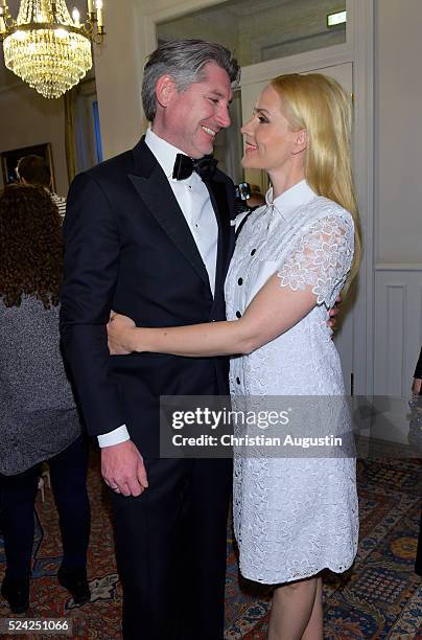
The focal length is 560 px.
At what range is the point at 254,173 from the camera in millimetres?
4285

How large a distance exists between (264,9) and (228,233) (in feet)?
11.2

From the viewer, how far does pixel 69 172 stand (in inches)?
278

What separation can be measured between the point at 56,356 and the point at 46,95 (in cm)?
312

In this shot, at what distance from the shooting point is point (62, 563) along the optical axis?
2346 mm

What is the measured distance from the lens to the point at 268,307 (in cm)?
134

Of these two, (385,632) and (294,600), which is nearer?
(294,600)

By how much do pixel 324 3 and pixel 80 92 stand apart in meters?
3.92

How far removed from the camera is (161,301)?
1.44 meters

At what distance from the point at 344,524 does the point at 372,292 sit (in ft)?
7.84

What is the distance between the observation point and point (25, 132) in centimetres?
746

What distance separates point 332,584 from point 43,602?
1.17 metres

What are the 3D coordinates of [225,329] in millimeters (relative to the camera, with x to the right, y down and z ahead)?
(34, 24, 1363)

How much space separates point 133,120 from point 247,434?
12.2 ft

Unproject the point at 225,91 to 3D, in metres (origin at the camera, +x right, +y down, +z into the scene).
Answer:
(0.04, -0.62, 1.52)

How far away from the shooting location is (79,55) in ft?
13.1

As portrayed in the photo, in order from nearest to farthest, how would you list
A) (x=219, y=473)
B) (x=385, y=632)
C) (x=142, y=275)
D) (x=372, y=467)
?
(x=142, y=275)
(x=219, y=473)
(x=385, y=632)
(x=372, y=467)

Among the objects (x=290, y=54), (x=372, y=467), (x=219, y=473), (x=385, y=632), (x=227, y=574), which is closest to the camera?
(x=219, y=473)

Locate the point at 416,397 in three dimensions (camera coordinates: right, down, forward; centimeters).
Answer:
(86, 33, 234)

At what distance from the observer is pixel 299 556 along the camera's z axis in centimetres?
152

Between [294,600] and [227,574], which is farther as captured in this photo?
[227,574]

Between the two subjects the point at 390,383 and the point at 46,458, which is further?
the point at 390,383

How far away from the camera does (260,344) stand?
4.55ft
